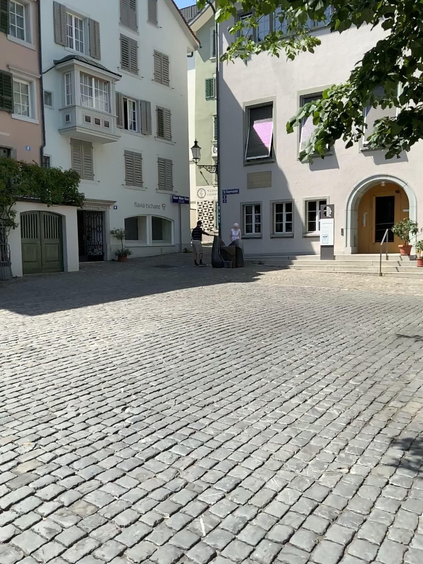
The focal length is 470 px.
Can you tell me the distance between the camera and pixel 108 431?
12.0ft

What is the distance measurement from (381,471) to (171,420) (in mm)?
1652

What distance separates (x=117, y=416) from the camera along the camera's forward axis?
3947 millimetres

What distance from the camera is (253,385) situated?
4629 mm

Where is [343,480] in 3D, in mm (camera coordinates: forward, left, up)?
(2830, -791, -1204)

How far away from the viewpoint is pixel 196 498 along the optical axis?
2691mm

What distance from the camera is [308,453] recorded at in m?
3.17

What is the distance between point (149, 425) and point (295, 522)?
5.27 ft

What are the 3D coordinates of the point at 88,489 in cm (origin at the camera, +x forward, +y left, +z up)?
(282, 74, -125)

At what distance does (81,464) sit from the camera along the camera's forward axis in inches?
123

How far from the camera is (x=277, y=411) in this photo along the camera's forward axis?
3.94 m

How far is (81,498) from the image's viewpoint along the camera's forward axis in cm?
272

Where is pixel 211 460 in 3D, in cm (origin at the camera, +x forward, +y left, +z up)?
(312, 1, -120)

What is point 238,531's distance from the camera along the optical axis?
2391 mm
